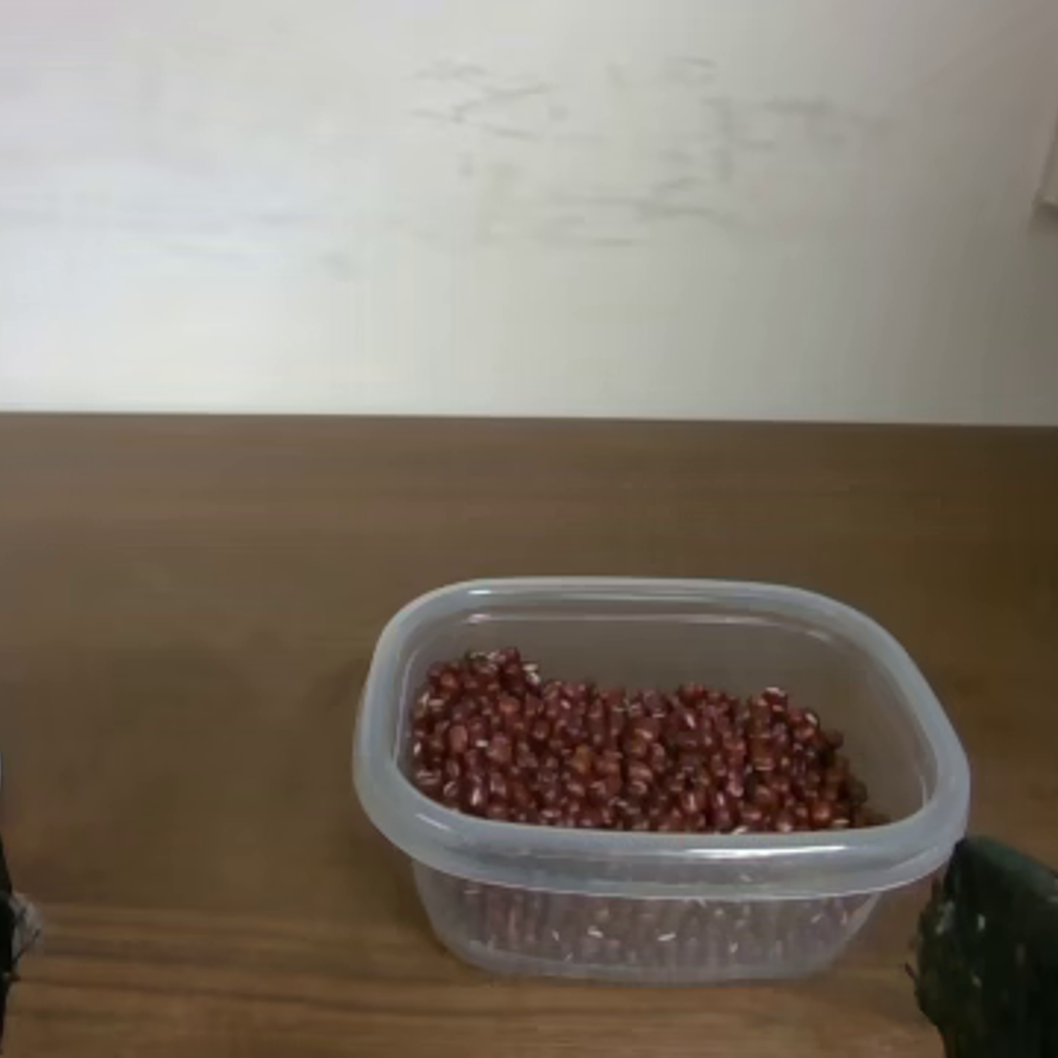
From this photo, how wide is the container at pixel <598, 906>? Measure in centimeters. 15.6 cm
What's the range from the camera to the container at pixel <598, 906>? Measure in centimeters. 24.0 cm
